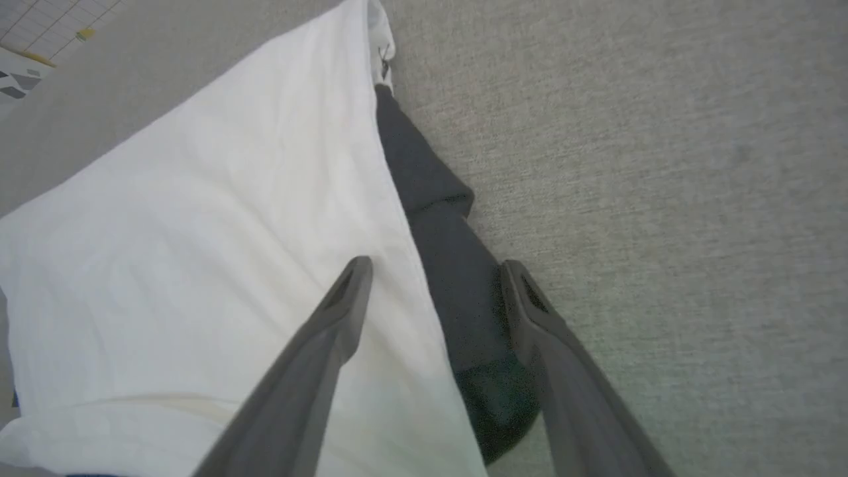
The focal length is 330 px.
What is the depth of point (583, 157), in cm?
11.3
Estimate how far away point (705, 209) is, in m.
0.100
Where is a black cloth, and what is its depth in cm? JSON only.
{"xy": [460, 265], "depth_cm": 11.1}
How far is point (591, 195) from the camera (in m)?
0.111
